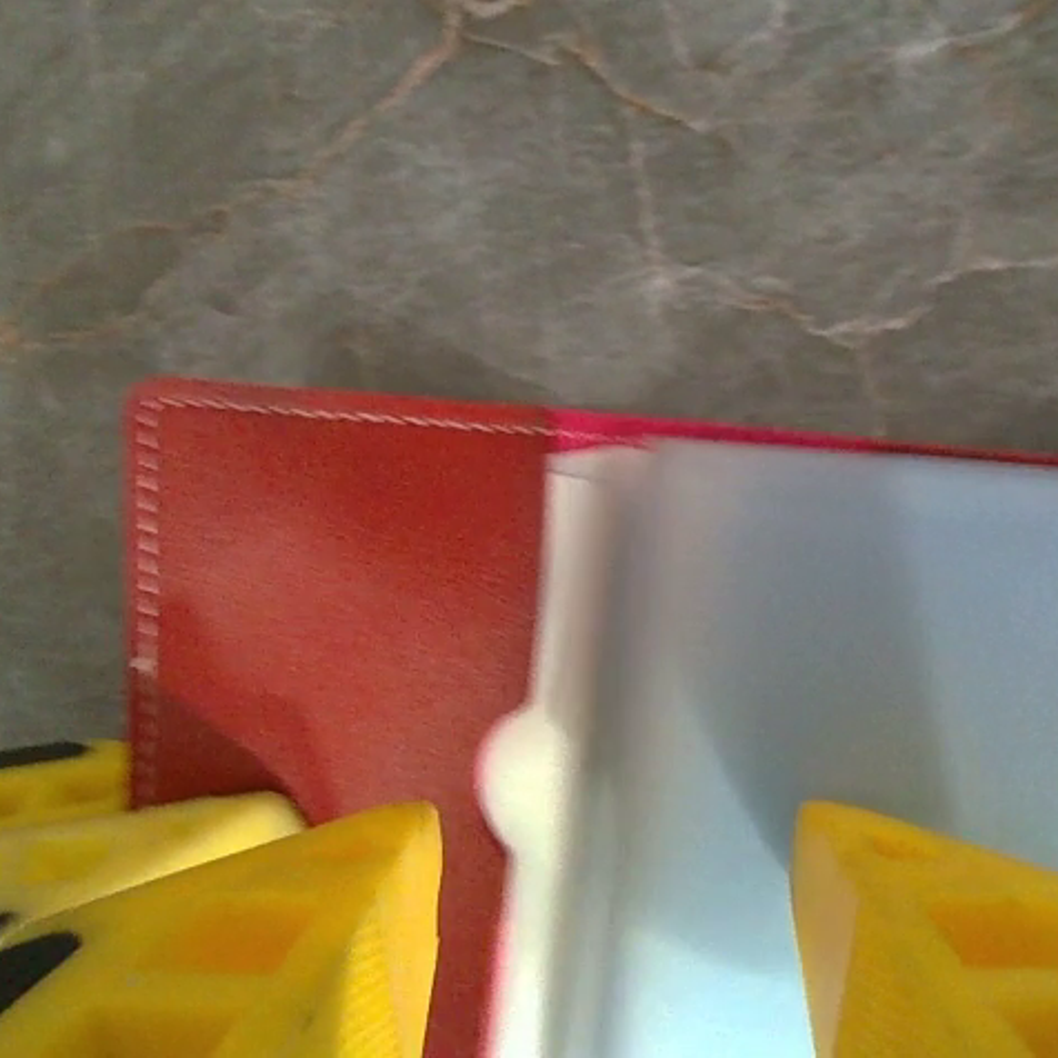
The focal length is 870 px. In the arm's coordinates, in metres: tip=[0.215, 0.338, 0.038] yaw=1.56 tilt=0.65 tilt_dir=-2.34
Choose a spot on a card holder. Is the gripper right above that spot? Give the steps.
Card holder: pixel (318, 592)
Going straight down, the gripper lands at: (658, 815)
Gap right in the image ≈ -0.049 m
Gap up in the image ≈ 0.024 m
Image right, in the arm's axes = (cos(yaw), sin(yaw)) = (cos(1.56), sin(1.56)) = (0.011, 1.000)
Image up, in the arm's axes = (-sin(yaw), cos(yaw)) = (-1.000, 0.011)
Move = gap right × image right + gap up × image up = -0.049 × (0.011, 1.000) + 0.024 × (-1.000, 0.011) = (-0.025, -0.049) m
New position = tip + move = (0.215, 0.338) + (-0.025, -0.049) = (0.190, 0.289) m
Distance to move = √((-0.025)² + (-0.049)²) = 0.055 m
Lined up (within 0.02 m)? 0.055 ≥ 0.02, so no
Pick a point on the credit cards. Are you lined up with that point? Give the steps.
Credit cards: pixel (941, 659)
Going straight down, the gripper lands at: (658, 815)
Gap right in the image ≈ 0.031 m
Gap up in the image ≈ 0.021 m
Image right, in the arm's axes = (cos(yaw), sin(yaw)) = (cos(1.56), sin(1.56)) = (0.011, 1.000)
Image up, in the arm's axes = (-sin(yaw), cos(yaw)) = (-1.000, 0.011)
Move = gap right × image right + gap up × image up = 0.031 × (0.011, 1.000) + 0.021 × (-1.000, 0.011) = (-0.021, 0.031) m
New position = tip + move = (0.215, 0.338) + (-0.021, 0.031) = (0.194, 0.369) m
Distance to move = √((-0.021)² + 0.031²) = 0.037 m
Lined up (within 0.02 m)? 0.037 ≥ 0.02, so no
